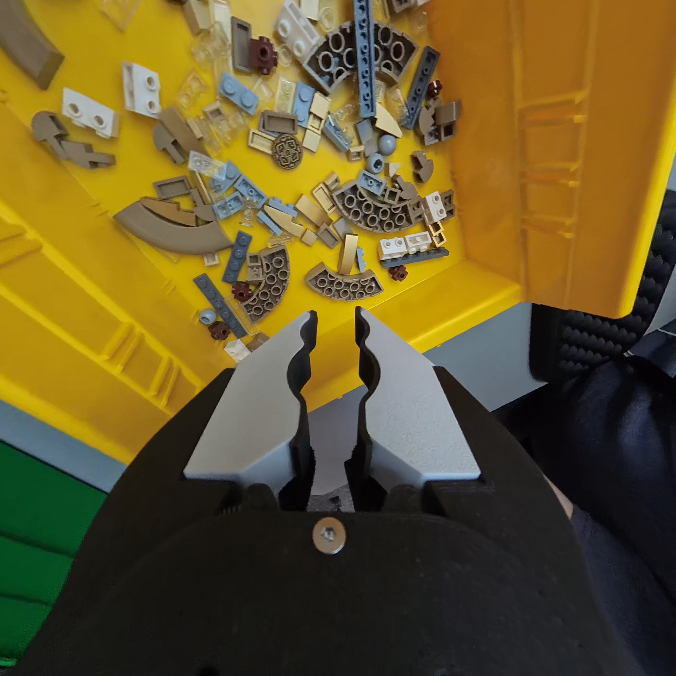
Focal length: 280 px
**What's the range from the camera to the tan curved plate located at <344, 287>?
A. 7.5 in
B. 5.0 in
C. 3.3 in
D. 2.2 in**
A.

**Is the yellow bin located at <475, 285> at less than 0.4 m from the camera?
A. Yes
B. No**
A.

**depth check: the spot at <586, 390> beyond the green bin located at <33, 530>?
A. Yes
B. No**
A.

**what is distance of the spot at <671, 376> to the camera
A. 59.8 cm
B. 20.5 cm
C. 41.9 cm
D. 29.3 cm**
D.

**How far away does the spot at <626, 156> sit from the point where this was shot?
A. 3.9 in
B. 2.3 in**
A.

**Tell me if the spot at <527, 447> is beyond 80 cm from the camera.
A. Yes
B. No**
B.

